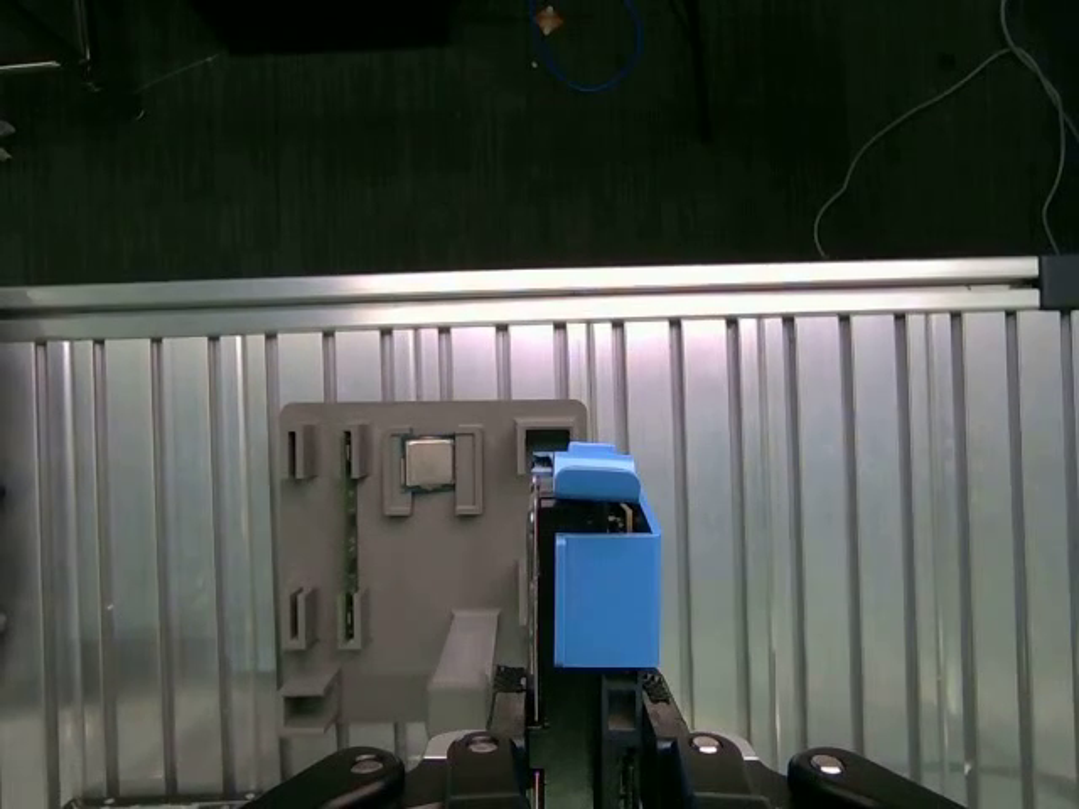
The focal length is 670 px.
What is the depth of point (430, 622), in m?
0.45
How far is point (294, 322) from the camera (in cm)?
45.2
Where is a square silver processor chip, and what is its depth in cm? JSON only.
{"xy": [429, 455], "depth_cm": 43.8}
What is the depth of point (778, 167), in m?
1.29
